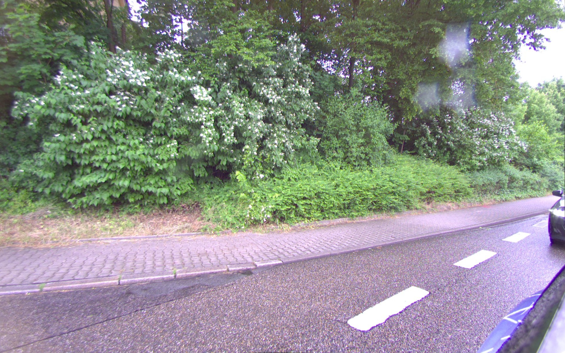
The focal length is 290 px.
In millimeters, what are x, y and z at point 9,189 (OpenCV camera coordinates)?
(-5824, 347, 6315)

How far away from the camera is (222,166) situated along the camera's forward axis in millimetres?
7314

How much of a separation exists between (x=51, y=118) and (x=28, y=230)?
2160mm

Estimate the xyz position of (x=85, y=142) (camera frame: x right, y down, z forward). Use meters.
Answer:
(-3.74, -0.57, 5.65)

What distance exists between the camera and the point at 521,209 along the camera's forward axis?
10632 millimetres

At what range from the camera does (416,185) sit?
9439mm

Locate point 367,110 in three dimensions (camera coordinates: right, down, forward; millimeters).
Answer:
(2919, -1986, 9571)

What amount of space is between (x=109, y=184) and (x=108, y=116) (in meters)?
1.44

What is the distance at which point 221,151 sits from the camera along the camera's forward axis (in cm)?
706

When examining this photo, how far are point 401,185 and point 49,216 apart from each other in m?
9.08

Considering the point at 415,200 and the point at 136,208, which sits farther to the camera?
the point at 415,200

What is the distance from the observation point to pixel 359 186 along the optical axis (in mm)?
8169

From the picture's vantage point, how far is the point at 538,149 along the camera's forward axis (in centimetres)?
2038

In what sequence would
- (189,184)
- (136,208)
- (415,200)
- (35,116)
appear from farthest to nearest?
(415,200) → (189,184) → (136,208) → (35,116)

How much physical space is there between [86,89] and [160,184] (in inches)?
90.4

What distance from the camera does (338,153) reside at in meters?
9.01

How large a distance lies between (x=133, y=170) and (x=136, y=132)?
750 millimetres

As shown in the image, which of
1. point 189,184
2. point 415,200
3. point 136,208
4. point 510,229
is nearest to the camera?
point 136,208

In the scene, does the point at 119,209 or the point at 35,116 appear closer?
the point at 35,116

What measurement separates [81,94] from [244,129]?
325cm

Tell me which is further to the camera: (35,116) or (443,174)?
(443,174)

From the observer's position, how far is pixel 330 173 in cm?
859

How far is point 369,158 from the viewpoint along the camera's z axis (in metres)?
9.53
